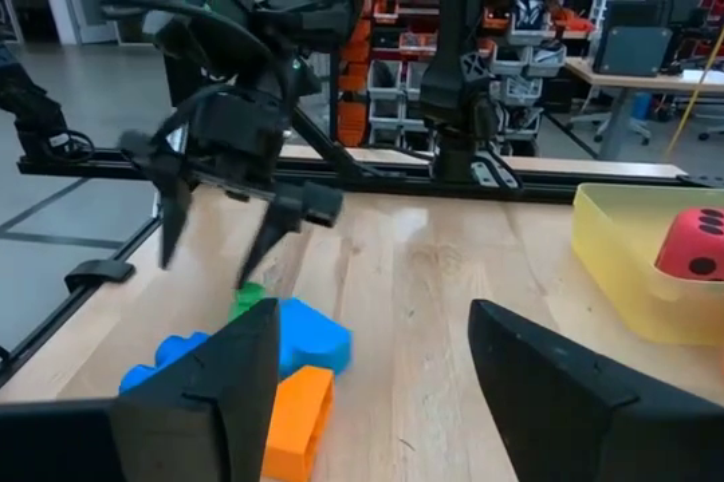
### Direction to move the red die at (x=712, y=249) so it's aligned with the gripper (right/left, image frame)?
Left.

### i want the red die at (x=712, y=249) where the yellow tray at (x=676, y=309) is. how far left/right, up/down and forward/back in camera terms? Roughly is fine.
4 centimetres left, 5 centimetres down and 1 centimetre back.

